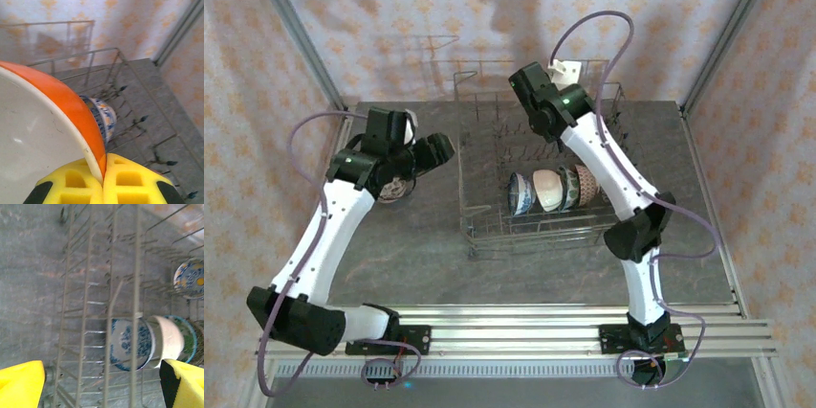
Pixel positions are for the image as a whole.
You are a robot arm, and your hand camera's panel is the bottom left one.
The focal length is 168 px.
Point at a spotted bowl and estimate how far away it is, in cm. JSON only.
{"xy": [195, 278], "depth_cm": 50.0}
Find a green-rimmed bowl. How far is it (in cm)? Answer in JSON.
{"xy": [187, 339], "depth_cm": 36.7}
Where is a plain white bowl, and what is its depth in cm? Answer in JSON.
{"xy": [171, 337], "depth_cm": 32.9}
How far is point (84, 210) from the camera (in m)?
0.408
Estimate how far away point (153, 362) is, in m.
0.344
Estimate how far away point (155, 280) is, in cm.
51.1
